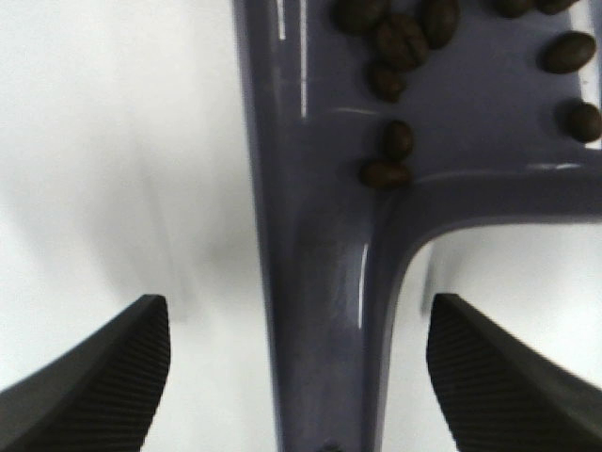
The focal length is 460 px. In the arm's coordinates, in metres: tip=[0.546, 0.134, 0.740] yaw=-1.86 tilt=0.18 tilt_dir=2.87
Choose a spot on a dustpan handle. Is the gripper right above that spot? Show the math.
Dustpan handle: pixel (321, 282)
Where the gripper would land: (297, 257)
Error right in the image ≈ 0.008 m
Error up in the image ≈ -0.009 m
Image right, in the arm's axes = (cos(yaw), sin(yaw)) = (cos(-1.86), sin(-1.86)) = (-0.285, -0.958)
Image up, in the arm's axes = (-sin(yaw), cos(yaw)) = (0.958, -0.285)
Move = error right * image right + error up * image up = 0.008 * (-0.285, -0.958) + (-0.009) * (0.958, -0.285) = (-0.011, -0.005) m
Target = tip + move = (0.546, 0.134) + (-0.011, -0.005) = (0.535, 0.129) m
Distance to move = sqrt((-0.011)^2 + (-0.005)^2) = 0.012 m
Lined up (within 0.02 m)? 0.012 < 0.02, so yes
